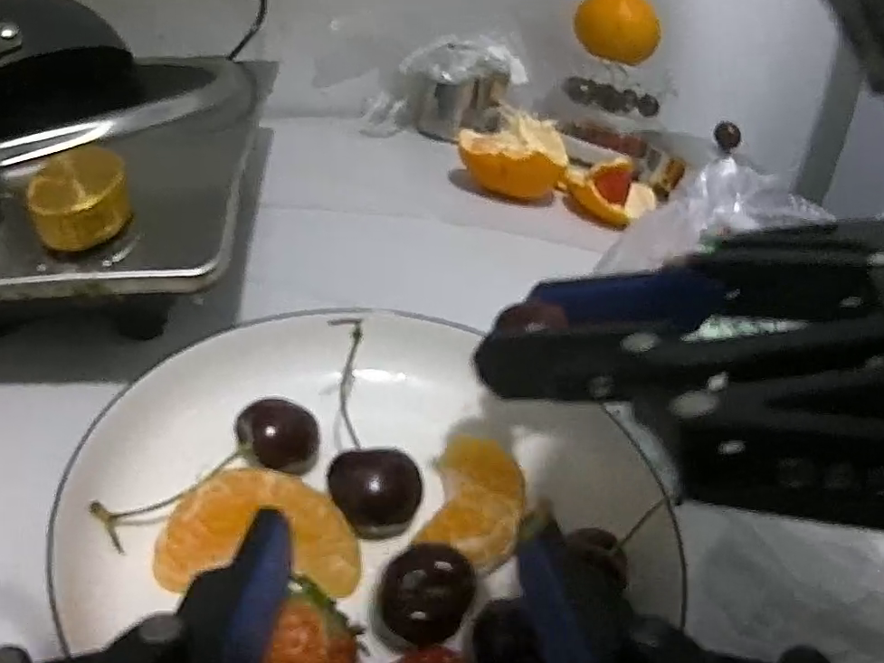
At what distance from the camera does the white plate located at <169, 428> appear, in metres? ~0.174 metres
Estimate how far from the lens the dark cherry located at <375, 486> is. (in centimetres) ~15.7 centimetres
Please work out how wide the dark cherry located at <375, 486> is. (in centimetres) ~2.7 centimetres
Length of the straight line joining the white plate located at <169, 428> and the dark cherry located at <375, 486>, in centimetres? ~7.4 centimetres
